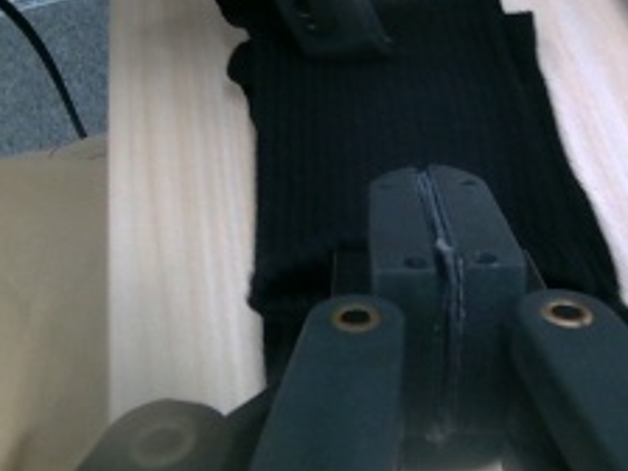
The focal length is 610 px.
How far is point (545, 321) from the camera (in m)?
0.061
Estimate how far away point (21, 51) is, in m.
1.086
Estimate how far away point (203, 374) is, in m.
0.152
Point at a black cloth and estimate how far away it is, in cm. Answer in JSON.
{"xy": [441, 105], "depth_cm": 17.5}
